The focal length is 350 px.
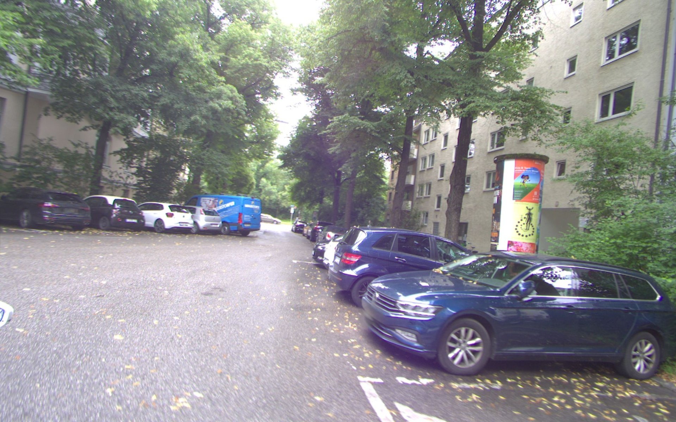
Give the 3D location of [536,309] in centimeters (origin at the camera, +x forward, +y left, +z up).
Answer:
(425, -240, -105)

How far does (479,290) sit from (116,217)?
1517 centimetres

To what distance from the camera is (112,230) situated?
49.5 ft

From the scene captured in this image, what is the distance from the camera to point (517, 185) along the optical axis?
10258 mm

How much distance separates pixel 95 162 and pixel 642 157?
21041 millimetres

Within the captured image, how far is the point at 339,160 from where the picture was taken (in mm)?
36002

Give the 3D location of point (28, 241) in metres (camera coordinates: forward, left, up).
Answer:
(8.57, 7.67, -0.51)

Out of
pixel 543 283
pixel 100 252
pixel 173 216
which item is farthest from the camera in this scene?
pixel 173 216

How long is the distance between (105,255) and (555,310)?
8.96 meters

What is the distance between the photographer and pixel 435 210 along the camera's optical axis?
3261cm

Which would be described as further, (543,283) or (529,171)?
(529,171)

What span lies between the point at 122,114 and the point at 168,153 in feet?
20.1

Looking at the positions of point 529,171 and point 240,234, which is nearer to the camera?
point 529,171

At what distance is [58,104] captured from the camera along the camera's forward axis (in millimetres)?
17043

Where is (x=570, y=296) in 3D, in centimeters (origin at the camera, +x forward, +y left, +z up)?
(440, -293, -93)

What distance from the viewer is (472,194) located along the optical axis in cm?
2692

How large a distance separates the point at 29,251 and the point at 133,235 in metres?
6.39

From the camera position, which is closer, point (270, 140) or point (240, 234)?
point (240, 234)

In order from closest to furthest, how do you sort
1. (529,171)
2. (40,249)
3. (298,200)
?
1. (40,249)
2. (529,171)
3. (298,200)

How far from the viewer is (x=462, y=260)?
5.72 meters

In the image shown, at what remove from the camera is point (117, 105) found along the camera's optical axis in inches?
582

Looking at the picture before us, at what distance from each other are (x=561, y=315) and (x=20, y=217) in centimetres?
1597

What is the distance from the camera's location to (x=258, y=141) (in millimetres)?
39933
